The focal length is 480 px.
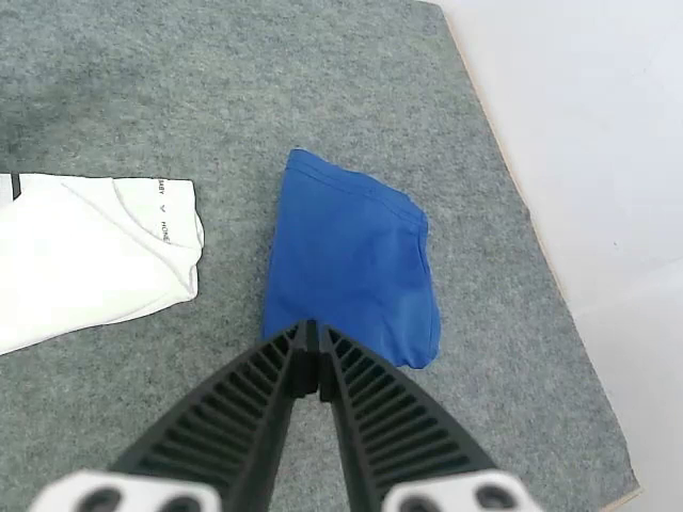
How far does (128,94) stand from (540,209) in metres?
0.422

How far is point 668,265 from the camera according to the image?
0.425 meters

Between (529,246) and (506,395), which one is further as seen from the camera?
(529,246)

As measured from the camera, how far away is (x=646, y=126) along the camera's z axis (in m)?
0.426

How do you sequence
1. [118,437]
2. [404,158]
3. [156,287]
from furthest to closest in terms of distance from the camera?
[404,158] → [156,287] → [118,437]

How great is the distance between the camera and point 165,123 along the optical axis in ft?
1.297

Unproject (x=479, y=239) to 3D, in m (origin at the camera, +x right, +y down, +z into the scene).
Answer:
(0.132, -0.018, 0.494)

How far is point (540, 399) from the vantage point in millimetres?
451

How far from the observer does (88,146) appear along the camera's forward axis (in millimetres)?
361

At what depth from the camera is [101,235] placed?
0.336 m

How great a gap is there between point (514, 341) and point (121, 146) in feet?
1.263

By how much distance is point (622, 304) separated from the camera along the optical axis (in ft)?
1.526

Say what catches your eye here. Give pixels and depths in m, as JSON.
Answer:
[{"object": "folded blue shirt", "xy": [353, 256], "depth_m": 0.400}, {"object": "white shirt", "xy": [96, 251], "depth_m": 0.332}]

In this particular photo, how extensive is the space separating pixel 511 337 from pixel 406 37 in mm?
361

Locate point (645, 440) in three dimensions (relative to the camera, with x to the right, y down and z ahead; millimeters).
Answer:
(280, 175, 460)

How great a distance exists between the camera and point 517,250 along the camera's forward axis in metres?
0.512

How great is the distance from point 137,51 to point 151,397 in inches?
11.26

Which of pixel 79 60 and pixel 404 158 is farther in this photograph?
pixel 404 158
